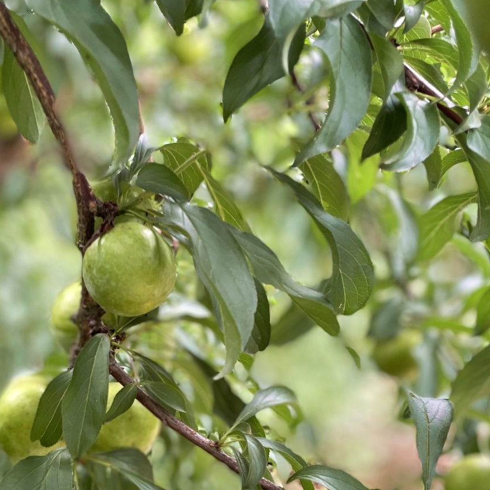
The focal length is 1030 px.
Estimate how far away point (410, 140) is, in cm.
29.2
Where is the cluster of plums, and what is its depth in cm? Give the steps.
Location: (121, 294)
Edges: (30, 456), (150, 227)
Apparent size = sqrt((150 - 30)^2 + (456 - 227)^2) = 259 px
Real size ≈ 7.9 cm
Depth = focal length * real size / apparent size = 1030 * 7.9 / 259 = 31.4 cm
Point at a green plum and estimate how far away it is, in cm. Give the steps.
Location: (129, 270)
Edges: (106, 310), (152, 229)
Apparent size = sqrt((152 - 106)^2 + (310 - 229)^2) = 93 px
Real size ≈ 2.8 cm
Depth = focal length * real size / apparent size = 1030 * 2.8 / 93 = 31.0 cm
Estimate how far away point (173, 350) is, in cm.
42.2
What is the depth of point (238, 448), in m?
0.320
